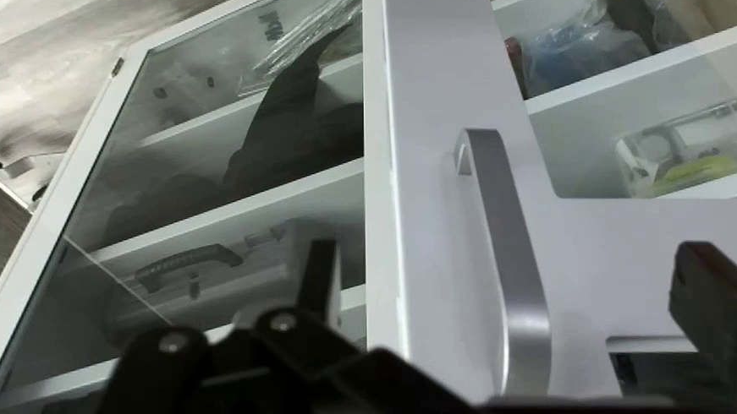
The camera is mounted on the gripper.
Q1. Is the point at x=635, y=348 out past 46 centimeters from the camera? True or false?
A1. false

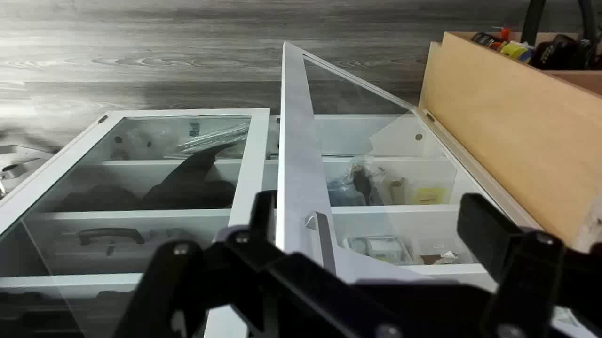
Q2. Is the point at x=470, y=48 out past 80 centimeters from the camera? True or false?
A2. true

